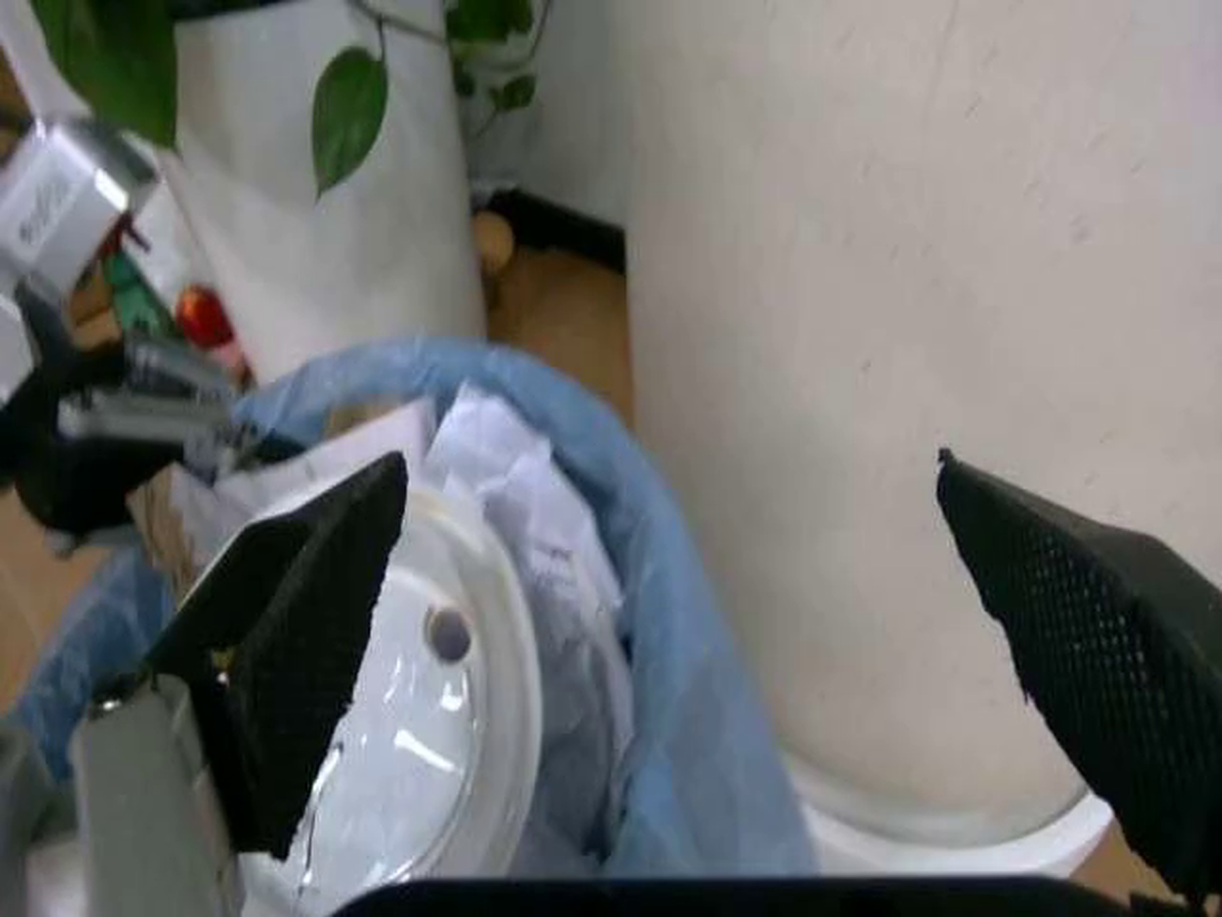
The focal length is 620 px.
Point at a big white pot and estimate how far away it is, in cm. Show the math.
Position in the image: (367, 262)
Edges: (181, 210), (462, 154)
Span in pixels = √((462 - 181)² + (210 - 154)²) = 287 px
Actual span ≈ 32.7 cm
Depth = focal length × actual span / span in pixels = 620 × 32.7 / 287 = 70.6 cm
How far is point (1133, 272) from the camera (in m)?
0.19
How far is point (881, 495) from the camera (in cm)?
26.6
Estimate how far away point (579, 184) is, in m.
1.05
